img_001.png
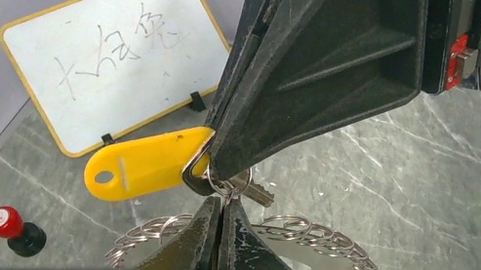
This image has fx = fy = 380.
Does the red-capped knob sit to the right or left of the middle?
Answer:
Left
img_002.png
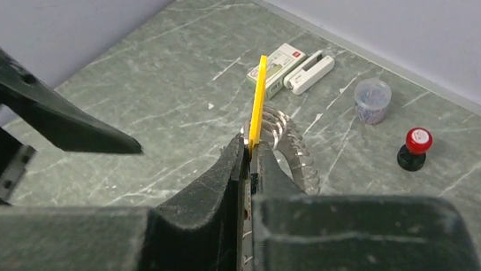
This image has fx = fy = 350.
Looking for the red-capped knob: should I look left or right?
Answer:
Right
